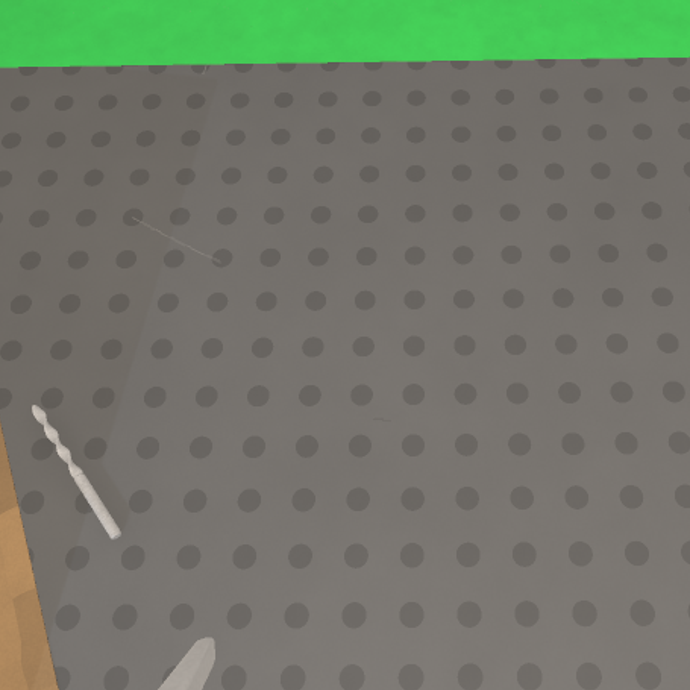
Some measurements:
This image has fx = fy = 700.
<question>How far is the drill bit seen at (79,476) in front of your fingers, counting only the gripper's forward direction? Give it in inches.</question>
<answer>4.3 inches</answer>
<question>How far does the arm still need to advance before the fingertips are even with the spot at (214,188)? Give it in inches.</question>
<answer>6.8 inches</answer>
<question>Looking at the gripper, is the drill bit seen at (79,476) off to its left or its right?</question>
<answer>Left</answer>
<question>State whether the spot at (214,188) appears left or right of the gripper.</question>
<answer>Left</answer>
